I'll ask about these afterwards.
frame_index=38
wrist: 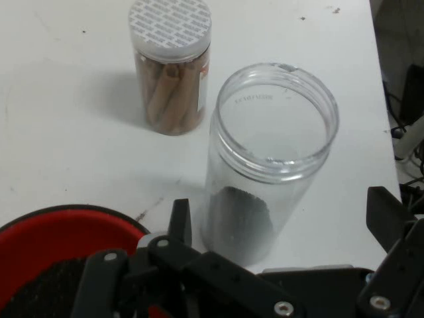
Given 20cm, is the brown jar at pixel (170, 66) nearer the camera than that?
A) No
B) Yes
A) No

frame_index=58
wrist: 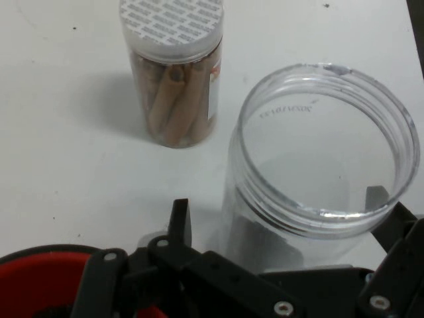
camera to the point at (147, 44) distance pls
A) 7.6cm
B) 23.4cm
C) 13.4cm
B) 23.4cm

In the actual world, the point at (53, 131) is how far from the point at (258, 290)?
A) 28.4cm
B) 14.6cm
A) 28.4cm

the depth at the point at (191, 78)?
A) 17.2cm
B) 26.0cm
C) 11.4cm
B) 26.0cm

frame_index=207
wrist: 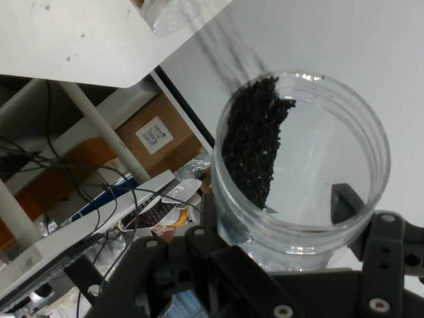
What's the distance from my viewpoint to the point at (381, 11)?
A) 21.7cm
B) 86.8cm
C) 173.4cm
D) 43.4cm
B) 86.8cm

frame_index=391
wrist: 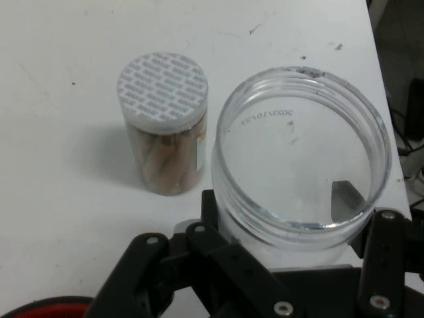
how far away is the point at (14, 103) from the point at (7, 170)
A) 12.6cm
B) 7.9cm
B) 7.9cm

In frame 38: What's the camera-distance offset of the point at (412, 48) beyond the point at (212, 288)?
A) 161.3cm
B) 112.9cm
B) 112.9cm

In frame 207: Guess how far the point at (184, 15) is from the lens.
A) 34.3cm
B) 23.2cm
A) 34.3cm

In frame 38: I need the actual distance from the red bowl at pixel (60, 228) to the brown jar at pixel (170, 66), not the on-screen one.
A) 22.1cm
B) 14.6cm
B) 14.6cm

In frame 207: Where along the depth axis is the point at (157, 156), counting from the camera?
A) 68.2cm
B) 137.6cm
B) 137.6cm

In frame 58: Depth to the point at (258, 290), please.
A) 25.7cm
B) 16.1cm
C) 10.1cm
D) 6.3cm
C) 10.1cm

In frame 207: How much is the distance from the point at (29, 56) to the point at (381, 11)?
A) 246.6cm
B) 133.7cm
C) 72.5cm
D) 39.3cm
C) 72.5cm

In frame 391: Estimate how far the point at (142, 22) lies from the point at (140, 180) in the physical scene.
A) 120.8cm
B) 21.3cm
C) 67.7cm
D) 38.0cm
B) 21.3cm

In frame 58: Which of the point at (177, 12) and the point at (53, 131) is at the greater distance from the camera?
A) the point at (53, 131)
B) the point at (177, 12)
A) the point at (53, 131)

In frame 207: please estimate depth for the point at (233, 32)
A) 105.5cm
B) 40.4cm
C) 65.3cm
A) 105.5cm

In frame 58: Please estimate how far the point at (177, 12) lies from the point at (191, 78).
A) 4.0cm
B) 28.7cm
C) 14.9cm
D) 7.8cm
A) 4.0cm

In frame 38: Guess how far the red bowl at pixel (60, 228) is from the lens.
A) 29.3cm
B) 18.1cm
A) 29.3cm

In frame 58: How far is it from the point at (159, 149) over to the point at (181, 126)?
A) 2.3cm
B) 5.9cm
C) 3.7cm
C) 3.7cm

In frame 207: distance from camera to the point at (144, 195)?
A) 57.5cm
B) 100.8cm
B) 100.8cm

